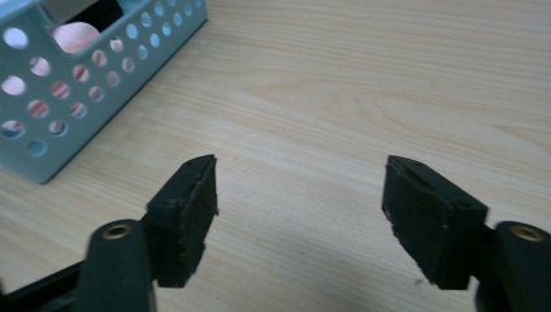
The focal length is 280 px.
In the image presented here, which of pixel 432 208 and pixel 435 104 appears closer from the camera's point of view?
pixel 432 208

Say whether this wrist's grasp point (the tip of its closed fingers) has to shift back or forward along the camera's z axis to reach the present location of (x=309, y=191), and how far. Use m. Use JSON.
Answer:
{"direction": "forward", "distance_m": 0.037}

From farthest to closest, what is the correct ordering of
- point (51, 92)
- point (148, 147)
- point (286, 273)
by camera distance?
point (148, 147) → point (51, 92) → point (286, 273)

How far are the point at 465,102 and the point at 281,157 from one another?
0.124 metres

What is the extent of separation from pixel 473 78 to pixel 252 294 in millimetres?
195

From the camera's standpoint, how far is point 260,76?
0.208 m

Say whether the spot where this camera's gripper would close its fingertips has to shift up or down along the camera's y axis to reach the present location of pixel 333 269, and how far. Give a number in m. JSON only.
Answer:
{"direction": "down", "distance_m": 0.044}

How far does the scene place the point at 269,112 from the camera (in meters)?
0.185

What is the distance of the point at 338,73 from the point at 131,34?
142mm

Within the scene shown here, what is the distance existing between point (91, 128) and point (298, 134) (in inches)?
5.12

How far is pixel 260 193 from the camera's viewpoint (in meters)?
0.151

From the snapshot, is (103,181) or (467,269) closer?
(467,269)

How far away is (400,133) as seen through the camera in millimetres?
168

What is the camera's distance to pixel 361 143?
16.5 cm

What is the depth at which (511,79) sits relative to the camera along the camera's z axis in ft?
0.612

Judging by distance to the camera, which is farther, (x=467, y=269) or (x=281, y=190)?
(x=281, y=190)

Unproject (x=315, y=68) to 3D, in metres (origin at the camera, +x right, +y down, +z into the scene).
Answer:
(0.030, -0.065, 0.208)

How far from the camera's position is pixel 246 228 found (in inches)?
5.52

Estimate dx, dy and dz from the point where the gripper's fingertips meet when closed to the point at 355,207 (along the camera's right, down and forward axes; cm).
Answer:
(3.2, 2.0, 3.0)

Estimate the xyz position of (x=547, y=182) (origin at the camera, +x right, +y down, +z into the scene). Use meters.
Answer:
(0.138, 0.014, 0.143)

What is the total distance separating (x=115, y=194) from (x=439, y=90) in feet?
0.692

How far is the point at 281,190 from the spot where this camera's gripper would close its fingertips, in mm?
41

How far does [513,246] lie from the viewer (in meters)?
0.056

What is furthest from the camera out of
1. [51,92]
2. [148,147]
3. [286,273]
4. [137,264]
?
[148,147]

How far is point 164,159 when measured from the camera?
169 millimetres

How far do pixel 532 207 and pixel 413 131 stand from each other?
6.6cm

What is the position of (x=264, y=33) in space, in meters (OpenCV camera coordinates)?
(-0.009, -0.105, 0.241)
